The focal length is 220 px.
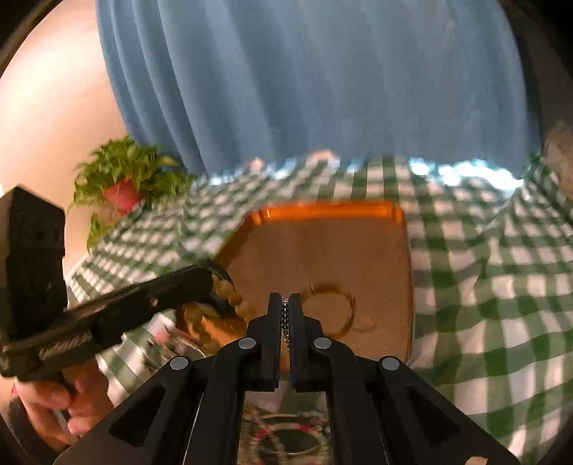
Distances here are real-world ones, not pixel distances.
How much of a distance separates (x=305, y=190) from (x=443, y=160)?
0.30 meters

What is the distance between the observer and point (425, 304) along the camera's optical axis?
17.3 centimetres

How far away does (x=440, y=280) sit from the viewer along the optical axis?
0.612ft

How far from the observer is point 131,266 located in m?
0.38

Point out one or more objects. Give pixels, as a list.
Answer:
- thin gold bangle (335, 311)
- checked cloth (501, 286)
- dark bead chain (284, 316)

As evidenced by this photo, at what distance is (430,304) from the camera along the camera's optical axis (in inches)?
6.69

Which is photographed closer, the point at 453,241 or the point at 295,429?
the point at 295,429

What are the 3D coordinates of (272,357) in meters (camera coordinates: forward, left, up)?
(0.074, 0.005, -0.043)

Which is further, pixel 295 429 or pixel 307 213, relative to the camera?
pixel 307 213

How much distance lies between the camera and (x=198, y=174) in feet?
2.16

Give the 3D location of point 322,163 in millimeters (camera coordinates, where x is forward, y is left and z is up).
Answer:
(532, -95, 203)

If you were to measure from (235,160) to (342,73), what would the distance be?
41.0 centimetres

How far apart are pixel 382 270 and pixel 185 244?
0.33 m

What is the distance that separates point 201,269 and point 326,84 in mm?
425

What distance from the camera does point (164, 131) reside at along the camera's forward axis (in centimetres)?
60.3

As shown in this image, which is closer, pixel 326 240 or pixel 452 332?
pixel 452 332

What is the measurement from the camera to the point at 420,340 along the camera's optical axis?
0.14 meters

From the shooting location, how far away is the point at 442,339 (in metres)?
0.14
